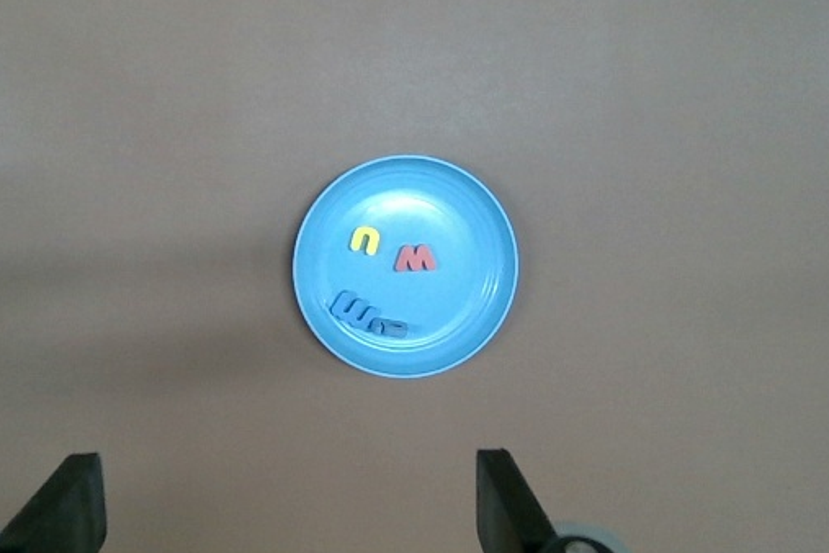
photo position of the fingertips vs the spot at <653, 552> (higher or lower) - higher
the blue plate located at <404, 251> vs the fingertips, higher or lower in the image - higher
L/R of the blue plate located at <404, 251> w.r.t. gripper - right
